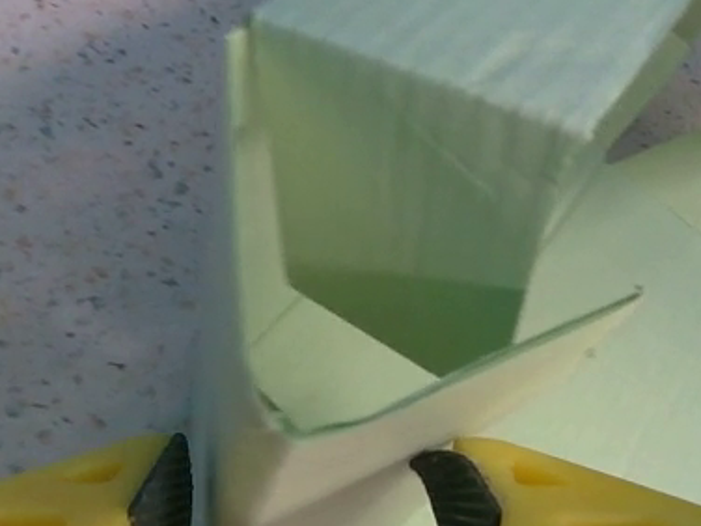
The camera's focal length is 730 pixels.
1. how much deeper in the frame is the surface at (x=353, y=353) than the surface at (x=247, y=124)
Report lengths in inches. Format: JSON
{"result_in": 3.7}
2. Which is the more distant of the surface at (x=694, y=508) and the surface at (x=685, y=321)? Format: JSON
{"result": "surface at (x=685, y=321)"}
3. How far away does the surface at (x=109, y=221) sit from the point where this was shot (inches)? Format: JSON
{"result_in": 6.6}
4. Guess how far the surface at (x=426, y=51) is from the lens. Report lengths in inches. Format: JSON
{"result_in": 2.8}
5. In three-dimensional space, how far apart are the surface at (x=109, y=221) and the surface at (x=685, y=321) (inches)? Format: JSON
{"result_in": 6.3}
